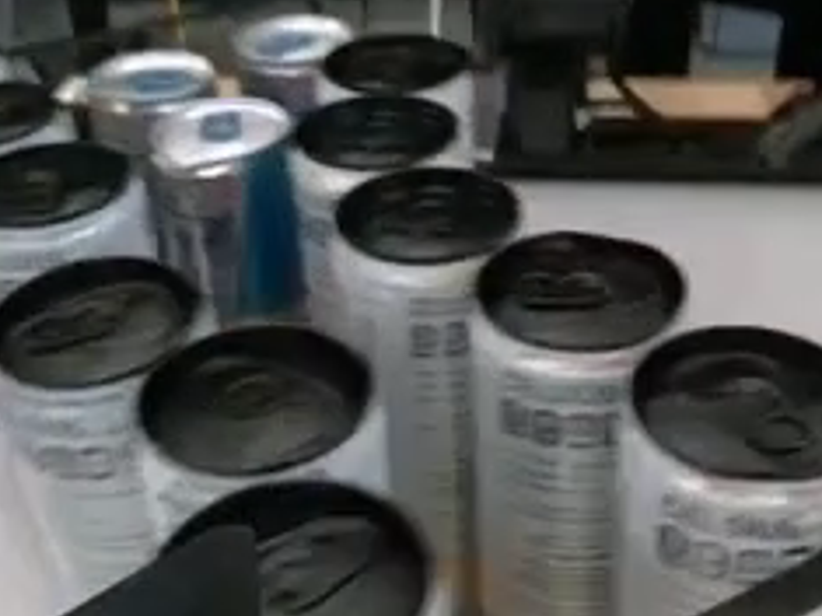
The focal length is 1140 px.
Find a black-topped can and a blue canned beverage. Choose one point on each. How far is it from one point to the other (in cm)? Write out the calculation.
Black-topped can: at (106, 313), depth ~ 29.0 cm
Blue canned beverage: at (222, 208), depth ~ 41.5 cm
Gap in the image plane ~ 4.5 cm
Depth gap = 41.5 - 29.0 = 12.5 cm
Total distance = sqrt(gap in the image plane**2 + depth gap**2) = sqrt(4.5**2 + 12.5**2) = 13.3 cm
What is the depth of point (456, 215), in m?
0.324
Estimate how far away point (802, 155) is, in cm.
74.9
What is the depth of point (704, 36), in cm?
100.1
